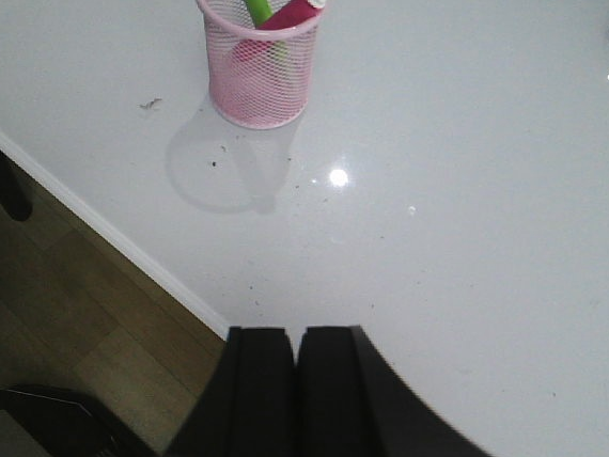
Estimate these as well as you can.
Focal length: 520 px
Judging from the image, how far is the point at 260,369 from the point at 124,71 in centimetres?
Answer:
Roughly 38.6 cm
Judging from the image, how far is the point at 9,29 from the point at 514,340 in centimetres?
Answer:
Roughly 45.7 cm
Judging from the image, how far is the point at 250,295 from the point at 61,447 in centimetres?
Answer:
Roughly 76.5 cm
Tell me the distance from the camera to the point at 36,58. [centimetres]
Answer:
Roughly 42.0 cm
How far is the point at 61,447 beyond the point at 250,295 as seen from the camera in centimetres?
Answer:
Roughly 56.5 cm
